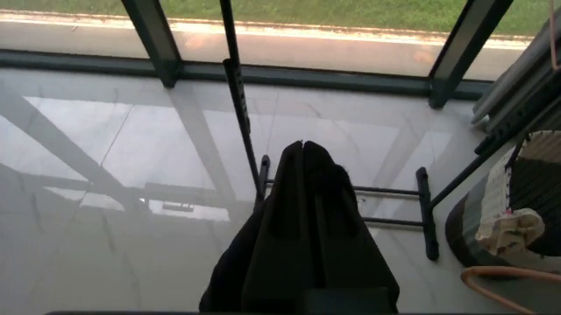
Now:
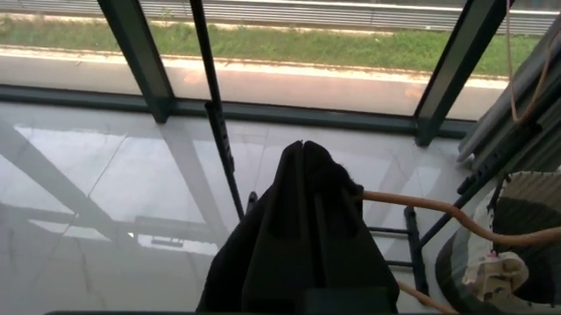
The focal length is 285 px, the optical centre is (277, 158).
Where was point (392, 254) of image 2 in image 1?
[401, 214]
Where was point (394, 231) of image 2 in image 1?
[405, 192]
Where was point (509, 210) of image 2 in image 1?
[526, 170]
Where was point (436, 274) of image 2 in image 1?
[446, 232]
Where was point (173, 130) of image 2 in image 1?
[181, 95]
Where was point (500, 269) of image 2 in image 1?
[516, 225]
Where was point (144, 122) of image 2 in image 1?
[152, 87]
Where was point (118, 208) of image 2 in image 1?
[132, 174]
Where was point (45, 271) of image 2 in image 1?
[68, 234]
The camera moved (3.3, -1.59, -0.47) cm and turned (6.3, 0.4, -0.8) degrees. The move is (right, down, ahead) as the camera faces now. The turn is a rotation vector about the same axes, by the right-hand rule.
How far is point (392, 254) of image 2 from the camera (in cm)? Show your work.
Match in image 1: (401, 214)
Lens distortion: small
Without the rotation = (401, 214) rotated by (-6.3, -0.4, 0.8) degrees = (401, 249)
Disparity in x = 401 - 392 = 9 px, too small to triangulate
Estimated depth ≈ 90.4 cm
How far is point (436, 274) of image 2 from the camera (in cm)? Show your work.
Match in image 1: (446, 232)
Lens distortion: small
Without the rotation = (446, 232) rotated by (-6.3, -0.4, 0.8) degrees = (448, 269)
Disparity in x = 448 - 436 = 12 px
Pixels from centre = 448 - 277 = 171 px
Depth = (focal length * move right - pixels from centre * move ahead) / disparity = (285 * 3.3 - 171 * (-0.47)) / 12 = (940.5 - (-80.37)) / 12 = 1020.87 / 12 = 85.1 cm
